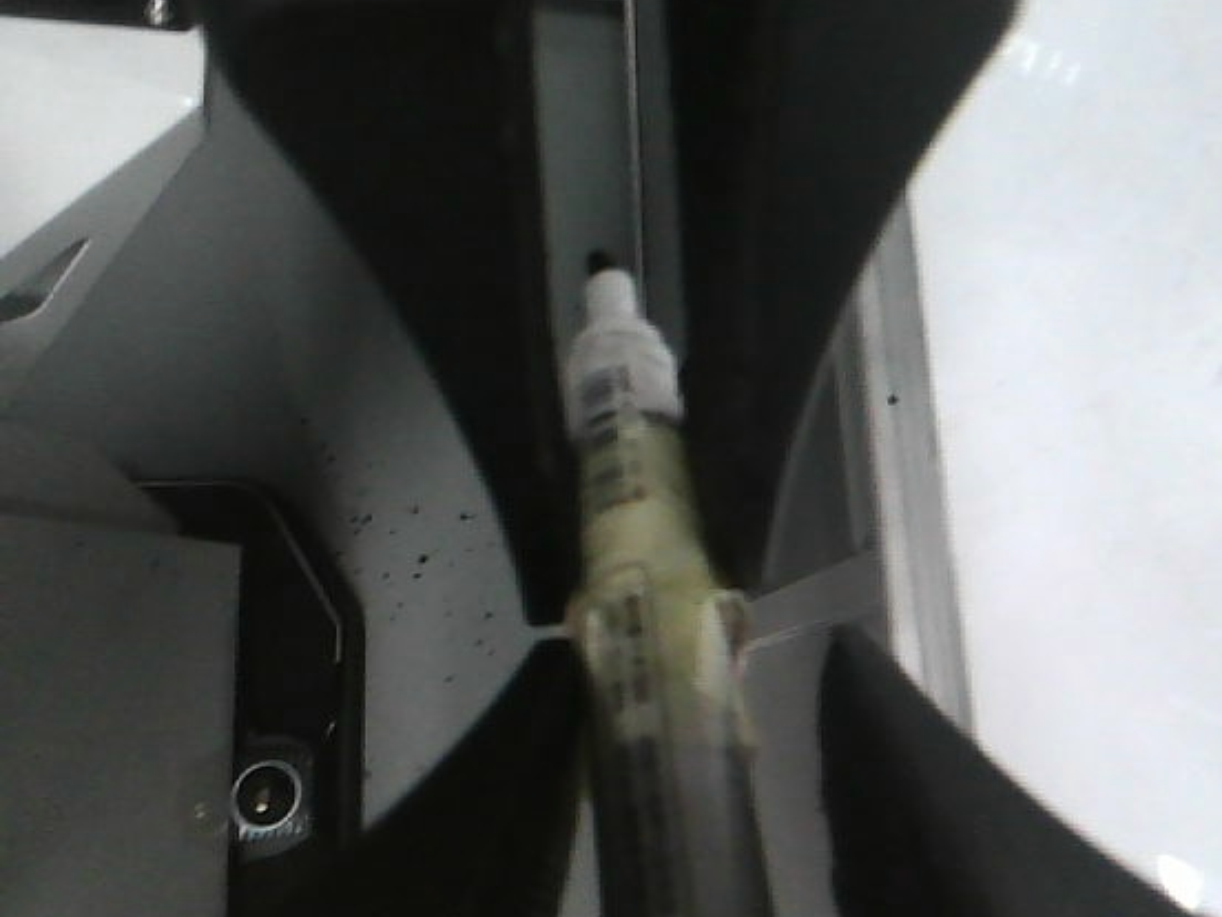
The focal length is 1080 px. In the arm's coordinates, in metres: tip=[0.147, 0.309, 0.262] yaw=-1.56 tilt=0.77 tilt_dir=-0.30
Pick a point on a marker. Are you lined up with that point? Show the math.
Marker: pixel (632, 488)
Spot straight below the gripper: (723, 714)
Gap right in the image ~ -0.013 m
Gap up in the image ~ 0.022 m
Image right, in the arm's axes = (cos(yaw), sin(yaw)) = (cos(-1.56), sin(-1.56)) = (0.011, -1.000)
Image up, in the arm's axes = (-sin(yaw), cos(yaw)) = (1.000, 0.011)
Move = gap right * image right + gap up * image up = -0.013 * (0.011, -1.000) + 0.022 * (1.000, 0.011) = (0.022, 0.013) m
Target = tip + move = (0.147, 0.309) + (0.022, 0.013) = (0.169, 0.322) m
Distance to move = sqrt(0.022**2 + 0.013**2) = 0.026 m
Lined up (within 0.02 m)? 0.026 >= 0.02, so no
